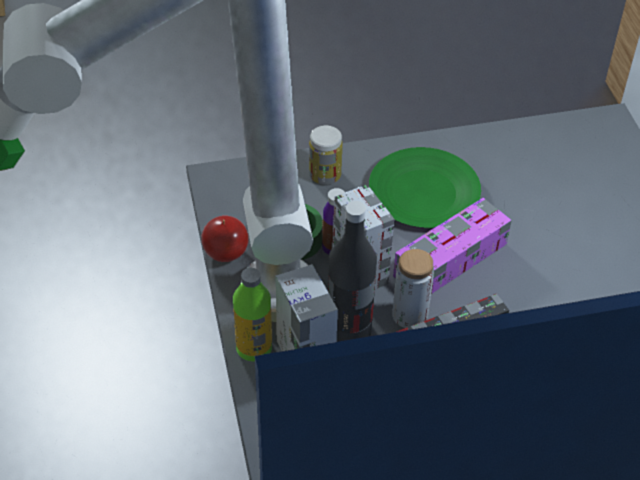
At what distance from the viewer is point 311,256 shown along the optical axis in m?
2.085

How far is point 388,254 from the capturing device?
1983mm

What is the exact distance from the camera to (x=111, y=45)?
4.906 feet

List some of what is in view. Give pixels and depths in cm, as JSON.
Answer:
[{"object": "plate", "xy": [424, 185], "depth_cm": 220.4}, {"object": "box", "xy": [462, 241], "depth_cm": 202.8}]

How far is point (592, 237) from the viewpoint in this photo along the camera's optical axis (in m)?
2.127

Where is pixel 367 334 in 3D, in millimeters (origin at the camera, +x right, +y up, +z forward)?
(80, -158, 1949)

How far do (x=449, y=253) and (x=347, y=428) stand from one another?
697 millimetres

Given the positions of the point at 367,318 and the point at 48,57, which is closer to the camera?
the point at 48,57

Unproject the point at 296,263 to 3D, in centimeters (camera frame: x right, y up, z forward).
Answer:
(-3.9, -3.9, 193.5)

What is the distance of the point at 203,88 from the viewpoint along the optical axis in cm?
379.4

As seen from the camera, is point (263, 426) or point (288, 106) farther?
point (288, 106)

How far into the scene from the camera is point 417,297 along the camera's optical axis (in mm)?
1911

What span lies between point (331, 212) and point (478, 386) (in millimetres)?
705

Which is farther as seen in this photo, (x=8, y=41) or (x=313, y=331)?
(x=313, y=331)

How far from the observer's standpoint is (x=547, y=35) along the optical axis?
13.142 ft

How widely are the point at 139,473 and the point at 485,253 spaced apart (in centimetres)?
119.4

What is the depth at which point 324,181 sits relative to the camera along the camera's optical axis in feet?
7.192

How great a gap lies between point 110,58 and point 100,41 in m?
2.466
